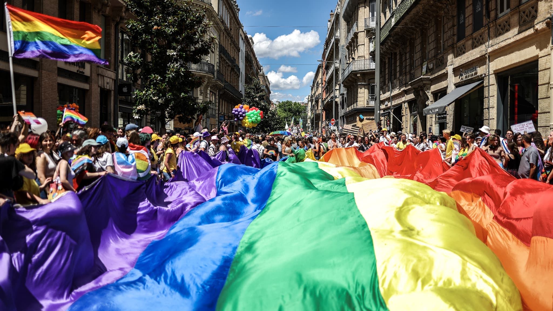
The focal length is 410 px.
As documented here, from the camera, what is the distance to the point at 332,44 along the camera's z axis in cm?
6638

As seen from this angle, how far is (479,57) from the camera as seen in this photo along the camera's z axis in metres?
15.6

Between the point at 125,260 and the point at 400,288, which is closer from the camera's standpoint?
the point at 400,288

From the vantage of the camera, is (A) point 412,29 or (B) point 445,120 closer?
(B) point 445,120

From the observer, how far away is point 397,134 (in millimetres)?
20438

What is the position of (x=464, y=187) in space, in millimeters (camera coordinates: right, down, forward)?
(2896, 493, 6367)

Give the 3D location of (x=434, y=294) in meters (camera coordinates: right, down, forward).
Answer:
(0.96, 0.84, 2.49)

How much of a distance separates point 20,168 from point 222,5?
46171 millimetres

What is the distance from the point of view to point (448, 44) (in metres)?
18.9

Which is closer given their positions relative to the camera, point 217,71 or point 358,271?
point 358,271

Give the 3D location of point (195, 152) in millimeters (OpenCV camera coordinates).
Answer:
(-2097, -80, 10672)

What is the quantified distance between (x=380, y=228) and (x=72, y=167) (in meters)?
4.31

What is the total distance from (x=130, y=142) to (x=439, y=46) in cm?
1774

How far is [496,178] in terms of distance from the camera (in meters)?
5.84

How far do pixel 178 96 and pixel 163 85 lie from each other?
705 millimetres

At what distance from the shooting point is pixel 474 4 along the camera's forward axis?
16047 mm

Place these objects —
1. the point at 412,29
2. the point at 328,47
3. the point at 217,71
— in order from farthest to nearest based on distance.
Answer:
the point at 328,47 > the point at 217,71 > the point at 412,29

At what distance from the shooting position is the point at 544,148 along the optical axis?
26.8 feet

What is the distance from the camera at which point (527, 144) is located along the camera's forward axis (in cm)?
798

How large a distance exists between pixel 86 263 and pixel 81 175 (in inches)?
64.8

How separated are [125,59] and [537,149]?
14047 mm

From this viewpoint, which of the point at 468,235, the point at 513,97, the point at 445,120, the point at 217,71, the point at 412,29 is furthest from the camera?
the point at 217,71

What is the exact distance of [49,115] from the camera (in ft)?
50.8
